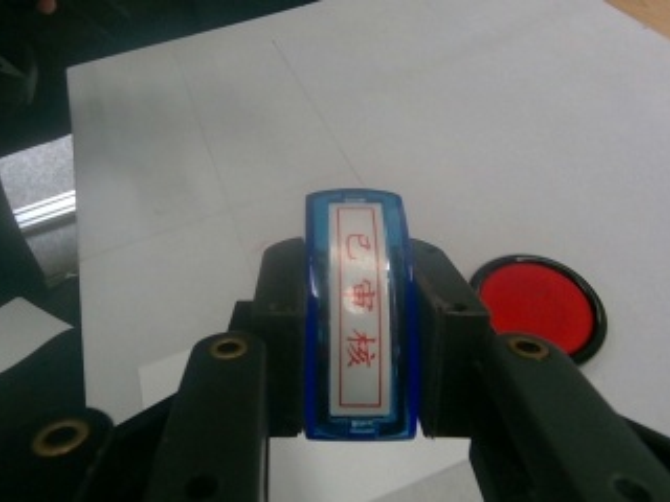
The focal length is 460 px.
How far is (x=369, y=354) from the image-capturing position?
0.083m

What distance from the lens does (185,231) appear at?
306mm

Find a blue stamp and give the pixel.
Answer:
(359, 314)

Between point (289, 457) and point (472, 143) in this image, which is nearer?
point (289, 457)

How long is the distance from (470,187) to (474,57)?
153 mm

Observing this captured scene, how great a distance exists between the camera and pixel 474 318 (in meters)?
0.075

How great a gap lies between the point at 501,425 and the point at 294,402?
0.033 m

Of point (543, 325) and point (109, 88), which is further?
point (109, 88)

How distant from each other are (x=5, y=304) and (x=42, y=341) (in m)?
0.065

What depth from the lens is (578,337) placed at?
0.232 meters

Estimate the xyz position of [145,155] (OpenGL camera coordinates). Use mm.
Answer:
(-151, 76, -353)

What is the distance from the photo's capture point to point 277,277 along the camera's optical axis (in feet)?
0.295

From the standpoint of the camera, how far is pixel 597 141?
331 mm

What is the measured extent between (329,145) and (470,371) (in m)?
0.288

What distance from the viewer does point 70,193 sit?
128.3 centimetres

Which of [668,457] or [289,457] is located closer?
[668,457]

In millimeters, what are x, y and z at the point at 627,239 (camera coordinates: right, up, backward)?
(173, 7, -279)

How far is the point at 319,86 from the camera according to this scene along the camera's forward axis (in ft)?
1.277
